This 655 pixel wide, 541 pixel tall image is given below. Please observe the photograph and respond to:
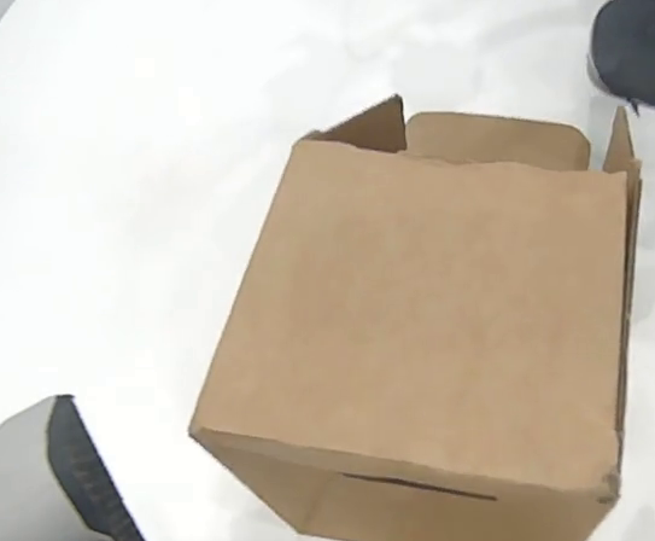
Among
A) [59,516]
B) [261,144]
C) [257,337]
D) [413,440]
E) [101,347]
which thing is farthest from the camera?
[261,144]

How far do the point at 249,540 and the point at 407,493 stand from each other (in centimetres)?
8.0

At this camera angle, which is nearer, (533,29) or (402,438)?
(402,438)

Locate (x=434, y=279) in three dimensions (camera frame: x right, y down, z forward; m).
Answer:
(0.022, 0.002, 0.122)

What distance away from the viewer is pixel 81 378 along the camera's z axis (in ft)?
0.734

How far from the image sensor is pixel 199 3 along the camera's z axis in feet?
1.210

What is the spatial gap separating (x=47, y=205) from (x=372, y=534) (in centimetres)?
21.7

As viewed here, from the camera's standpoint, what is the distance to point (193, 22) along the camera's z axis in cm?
35.7

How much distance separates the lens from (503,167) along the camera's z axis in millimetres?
138

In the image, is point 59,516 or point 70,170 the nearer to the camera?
point 59,516

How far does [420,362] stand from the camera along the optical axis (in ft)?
0.362

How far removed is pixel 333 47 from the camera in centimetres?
32.2

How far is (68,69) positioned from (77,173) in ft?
0.278

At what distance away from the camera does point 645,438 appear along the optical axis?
0.166m

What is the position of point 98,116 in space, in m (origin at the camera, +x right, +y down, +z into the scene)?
(-0.111, -0.073, 0.321)

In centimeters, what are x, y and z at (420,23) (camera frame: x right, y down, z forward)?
(4.8, -12.3, 32.2)

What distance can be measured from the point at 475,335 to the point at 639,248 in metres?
0.138

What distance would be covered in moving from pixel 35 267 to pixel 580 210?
0.739ft

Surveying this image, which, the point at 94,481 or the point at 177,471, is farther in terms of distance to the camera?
the point at 177,471

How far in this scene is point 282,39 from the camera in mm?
333

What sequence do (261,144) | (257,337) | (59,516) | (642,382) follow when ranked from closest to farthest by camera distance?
(59,516), (257,337), (642,382), (261,144)

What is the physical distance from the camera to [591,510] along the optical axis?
92mm

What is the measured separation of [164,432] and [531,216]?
14.3 cm
